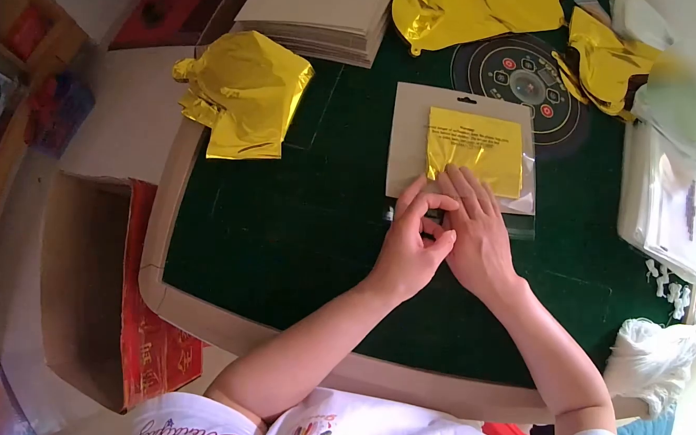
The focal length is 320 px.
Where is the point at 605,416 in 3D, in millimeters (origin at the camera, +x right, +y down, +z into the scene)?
(295, 240, 232)

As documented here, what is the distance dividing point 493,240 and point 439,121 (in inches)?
6.61

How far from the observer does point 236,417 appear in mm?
235

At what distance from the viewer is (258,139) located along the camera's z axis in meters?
0.374

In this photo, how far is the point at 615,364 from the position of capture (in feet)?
0.963

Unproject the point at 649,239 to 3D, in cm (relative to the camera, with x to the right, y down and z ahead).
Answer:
(43.0, 2.7, 30.8)

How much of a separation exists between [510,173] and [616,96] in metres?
0.284

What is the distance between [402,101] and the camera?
40.0 centimetres

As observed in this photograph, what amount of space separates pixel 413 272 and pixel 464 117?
8.85 inches

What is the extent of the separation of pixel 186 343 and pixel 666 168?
37.82 inches

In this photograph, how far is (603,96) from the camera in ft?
1.230

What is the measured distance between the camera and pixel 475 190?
0.352 metres

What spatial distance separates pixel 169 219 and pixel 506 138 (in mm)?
462

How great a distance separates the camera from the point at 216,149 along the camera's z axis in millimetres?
366

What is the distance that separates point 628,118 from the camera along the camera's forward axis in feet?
1.242

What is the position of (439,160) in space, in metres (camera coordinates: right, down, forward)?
(0.110, -0.070, 0.379)

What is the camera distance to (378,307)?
0.291 m
